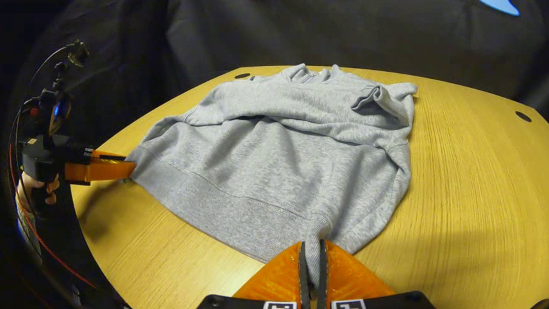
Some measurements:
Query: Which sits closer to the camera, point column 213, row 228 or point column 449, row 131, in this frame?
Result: Point column 213, row 228
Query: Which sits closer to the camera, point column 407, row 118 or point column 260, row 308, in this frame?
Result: Point column 260, row 308
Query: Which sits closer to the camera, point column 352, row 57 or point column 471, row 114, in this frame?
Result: Point column 471, row 114
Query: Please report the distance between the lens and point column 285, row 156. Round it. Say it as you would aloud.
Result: Twenty-three centimetres
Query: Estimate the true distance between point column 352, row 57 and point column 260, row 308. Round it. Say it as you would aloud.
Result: Seventy-two centimetres
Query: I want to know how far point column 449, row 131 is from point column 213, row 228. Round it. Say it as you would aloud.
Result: Thirty-seven centimetres
